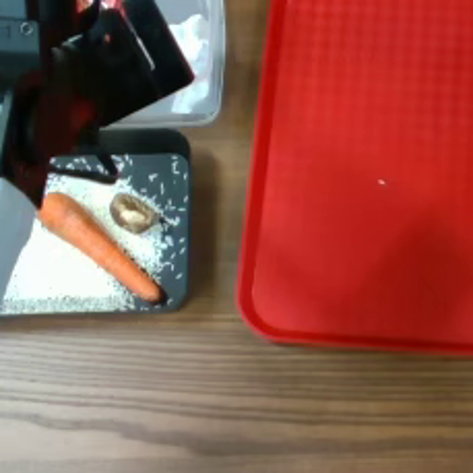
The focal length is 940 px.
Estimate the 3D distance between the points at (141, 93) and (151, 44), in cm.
3.7
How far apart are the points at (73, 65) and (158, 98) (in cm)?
8.2
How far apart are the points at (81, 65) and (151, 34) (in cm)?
7.7
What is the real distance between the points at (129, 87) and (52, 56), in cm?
8.5
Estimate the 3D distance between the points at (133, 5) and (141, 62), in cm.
4.6
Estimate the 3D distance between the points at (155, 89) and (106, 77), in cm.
3.3
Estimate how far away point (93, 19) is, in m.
0.61
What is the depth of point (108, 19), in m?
0.61
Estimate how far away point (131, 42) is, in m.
0.61
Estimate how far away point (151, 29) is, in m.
0.63
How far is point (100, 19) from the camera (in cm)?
61.0
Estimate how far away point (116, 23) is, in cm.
61.1
